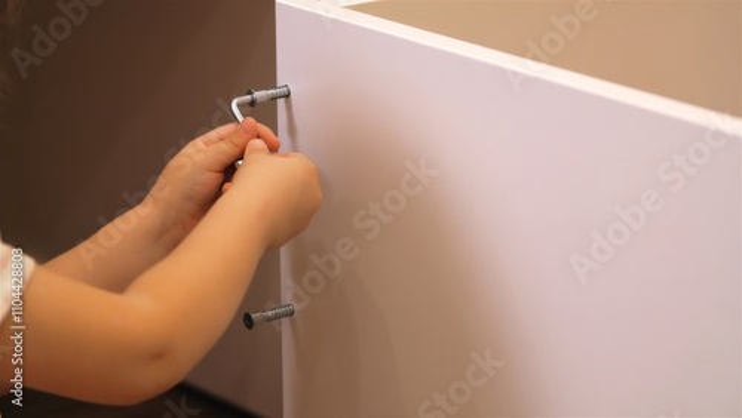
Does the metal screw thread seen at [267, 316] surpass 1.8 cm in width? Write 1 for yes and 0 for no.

0

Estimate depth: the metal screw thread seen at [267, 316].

123 cm, roughly.

